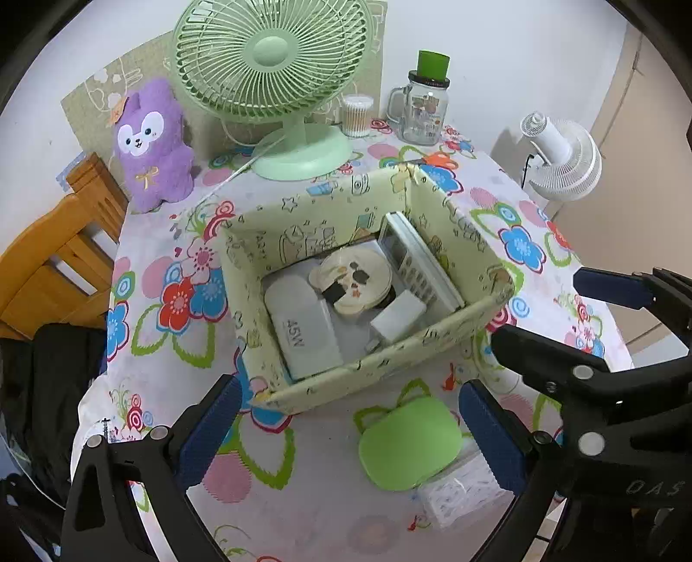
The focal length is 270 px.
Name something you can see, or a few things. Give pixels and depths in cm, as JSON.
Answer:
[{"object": "round cartoon case", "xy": [353, 279], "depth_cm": 26.4}, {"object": "white adapter", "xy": [396, 320], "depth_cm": 22.0}, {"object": "green rounded case", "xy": [409, 443], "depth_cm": 21.0}, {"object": "white remote", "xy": [414, 259], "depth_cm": 24.4}, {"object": "pale yellow patterned storage box", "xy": [381, 368], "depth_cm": 16.1}]

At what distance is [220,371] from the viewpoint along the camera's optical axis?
9.54 inches

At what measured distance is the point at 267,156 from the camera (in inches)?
14.82

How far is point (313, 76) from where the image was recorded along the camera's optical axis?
0.207 meters

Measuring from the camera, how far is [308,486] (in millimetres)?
196

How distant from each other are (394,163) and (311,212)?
0.833 ft

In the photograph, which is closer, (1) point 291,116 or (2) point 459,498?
(2) point 459,498

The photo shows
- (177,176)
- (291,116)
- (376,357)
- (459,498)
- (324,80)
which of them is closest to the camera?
(376,357)

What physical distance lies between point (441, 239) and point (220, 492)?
1.073 ft

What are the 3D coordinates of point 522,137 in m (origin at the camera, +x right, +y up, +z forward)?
(0.623, 0.588, 0.662)

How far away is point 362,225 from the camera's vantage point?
0.272m

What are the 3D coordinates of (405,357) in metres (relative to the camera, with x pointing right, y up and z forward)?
(0.038, -0.036, 0.170)

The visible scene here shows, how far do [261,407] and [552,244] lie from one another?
454mm

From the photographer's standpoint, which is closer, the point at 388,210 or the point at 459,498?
the point at 459,498

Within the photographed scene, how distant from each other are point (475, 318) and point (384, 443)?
0.436ft

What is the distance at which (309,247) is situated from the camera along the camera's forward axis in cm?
26.2

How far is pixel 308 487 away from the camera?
0.643 feet

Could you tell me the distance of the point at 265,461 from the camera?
205mm
